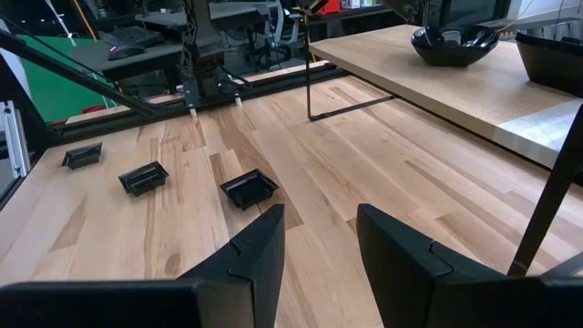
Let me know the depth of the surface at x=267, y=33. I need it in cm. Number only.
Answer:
342.9
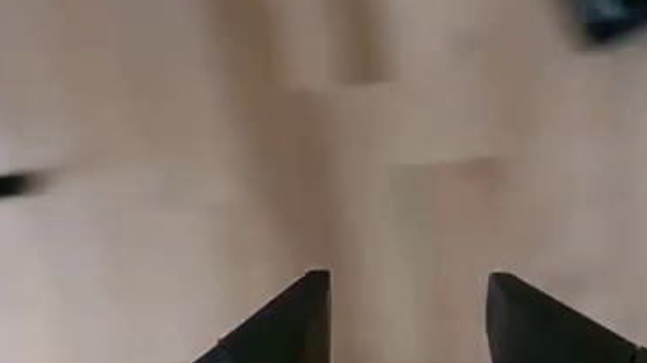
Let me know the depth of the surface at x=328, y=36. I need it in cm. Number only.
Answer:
26.0
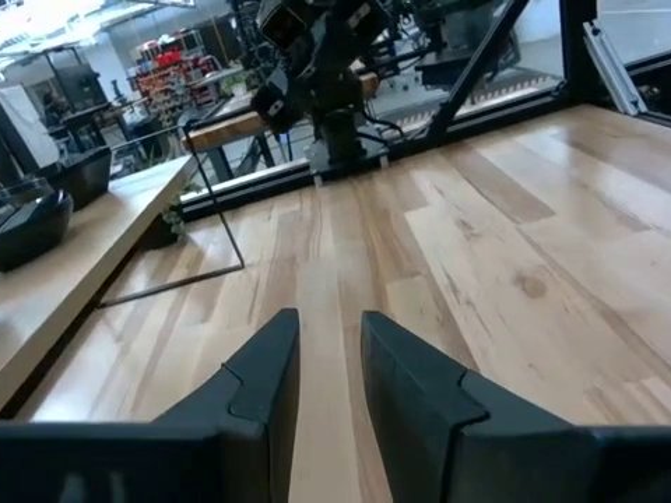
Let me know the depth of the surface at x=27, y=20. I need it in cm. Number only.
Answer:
378.0
